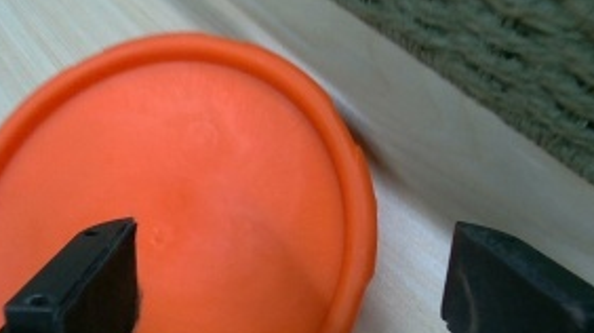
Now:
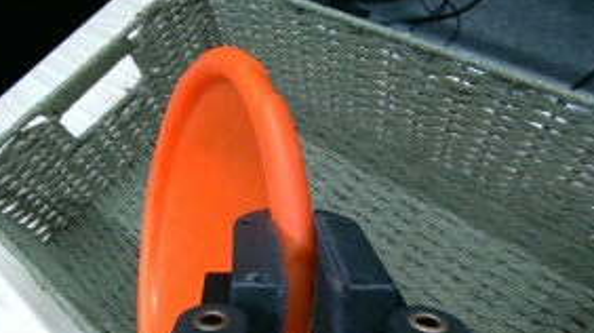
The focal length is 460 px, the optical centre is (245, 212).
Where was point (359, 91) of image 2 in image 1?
out of view
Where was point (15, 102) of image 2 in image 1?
out of view
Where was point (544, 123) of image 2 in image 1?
out of view
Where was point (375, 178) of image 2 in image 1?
out of view
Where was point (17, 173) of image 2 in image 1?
out of view
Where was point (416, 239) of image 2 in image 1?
out of view
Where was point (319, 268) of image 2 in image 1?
on the gripper
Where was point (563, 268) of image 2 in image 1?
out of view
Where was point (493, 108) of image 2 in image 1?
out of view
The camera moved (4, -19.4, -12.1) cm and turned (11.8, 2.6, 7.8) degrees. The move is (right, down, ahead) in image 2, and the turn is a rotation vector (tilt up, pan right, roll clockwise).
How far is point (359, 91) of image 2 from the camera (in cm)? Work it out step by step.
Match in image 1: out of view, so can't triangulate
Depth ≈ 35.6 cm
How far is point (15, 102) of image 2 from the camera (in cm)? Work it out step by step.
Match in image 1: out of view, so can't triangulate
Depth ≈ 54.7 cm
